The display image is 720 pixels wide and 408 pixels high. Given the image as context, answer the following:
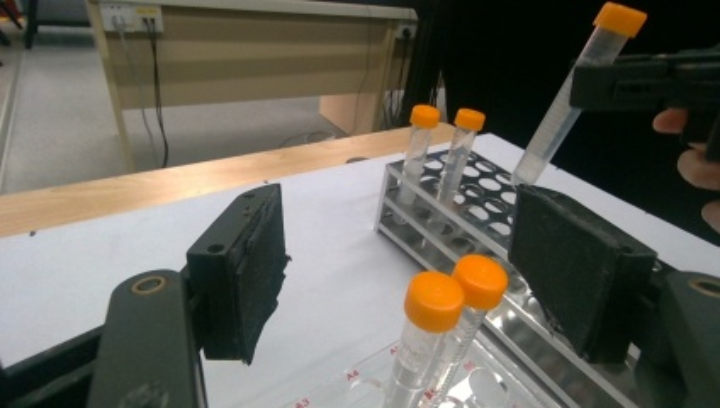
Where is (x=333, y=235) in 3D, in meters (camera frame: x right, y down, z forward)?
(-0.024, 0.029, 0.343)

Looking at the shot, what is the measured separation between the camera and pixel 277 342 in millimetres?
244

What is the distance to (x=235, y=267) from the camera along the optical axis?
70 millimetres

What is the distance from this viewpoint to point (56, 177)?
4.980ft

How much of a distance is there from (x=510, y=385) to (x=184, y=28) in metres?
1.495

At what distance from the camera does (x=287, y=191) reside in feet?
1.299

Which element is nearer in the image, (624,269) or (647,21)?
(624,269)

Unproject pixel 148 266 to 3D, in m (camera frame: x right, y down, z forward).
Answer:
(-0.162, 0.047, 0.282)

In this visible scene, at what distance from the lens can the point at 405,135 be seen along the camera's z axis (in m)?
0.620

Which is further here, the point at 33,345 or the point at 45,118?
the point at 45,118

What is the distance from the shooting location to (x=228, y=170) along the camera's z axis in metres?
0.449

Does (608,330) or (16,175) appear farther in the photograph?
(16,175)

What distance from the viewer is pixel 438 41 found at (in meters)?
1.429

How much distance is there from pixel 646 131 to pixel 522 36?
472mm

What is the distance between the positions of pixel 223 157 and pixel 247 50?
585 mm

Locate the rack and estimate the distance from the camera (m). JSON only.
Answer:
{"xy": [476, 230], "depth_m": 0.252}

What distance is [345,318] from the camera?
0.268 m
